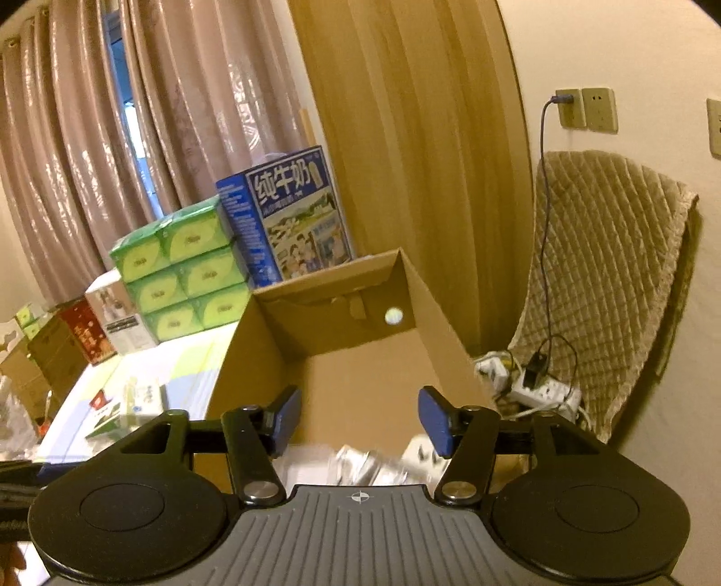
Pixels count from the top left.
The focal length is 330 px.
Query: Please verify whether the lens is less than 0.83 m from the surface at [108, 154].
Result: Nope
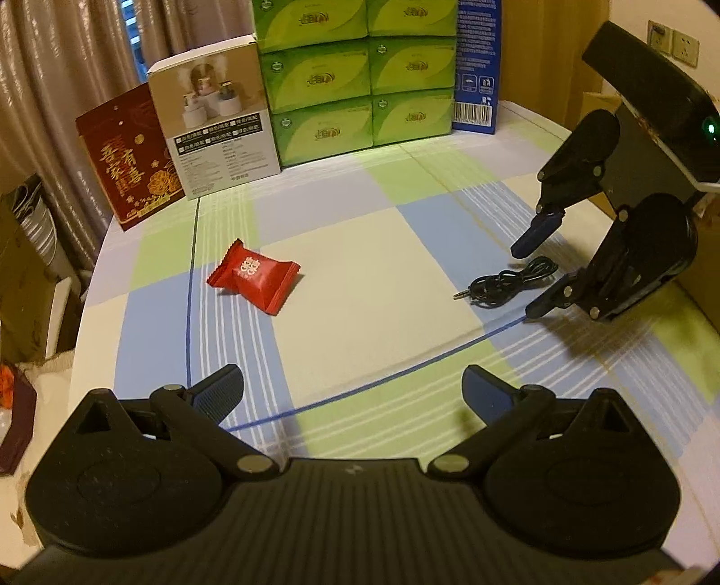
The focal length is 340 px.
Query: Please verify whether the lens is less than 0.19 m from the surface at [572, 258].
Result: Nope
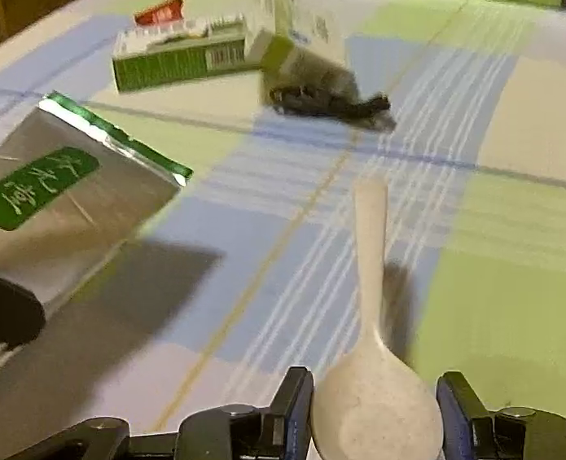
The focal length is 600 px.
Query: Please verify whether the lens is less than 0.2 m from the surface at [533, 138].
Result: Nope
